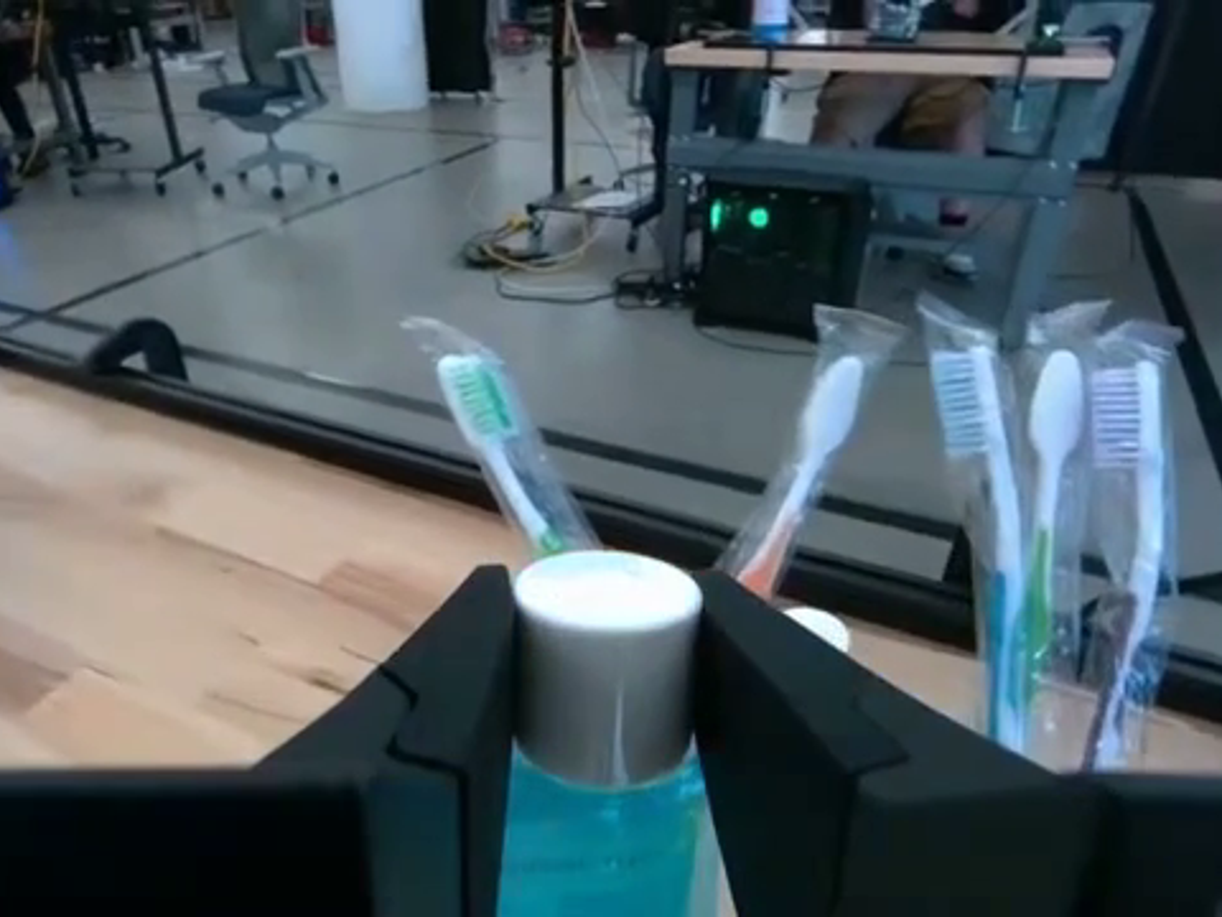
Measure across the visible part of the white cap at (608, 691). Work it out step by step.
Physical size: about 2.7 cm
Endpoints: (608, 551), (608, 785)
Size in the image = 785 - 551 = 234 px
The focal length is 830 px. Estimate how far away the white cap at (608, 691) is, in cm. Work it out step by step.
Depth = focal length * physical size / size in the image = 830 * 2.7 / 234 = 9.6 cm
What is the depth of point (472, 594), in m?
0.10
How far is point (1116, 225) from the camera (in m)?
3.72
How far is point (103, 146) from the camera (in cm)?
506.3
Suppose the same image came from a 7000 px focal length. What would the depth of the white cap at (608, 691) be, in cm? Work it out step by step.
Depth = focal length * physical size / size in the image = 7000 * 2.7 / 234 = 80.8 cm
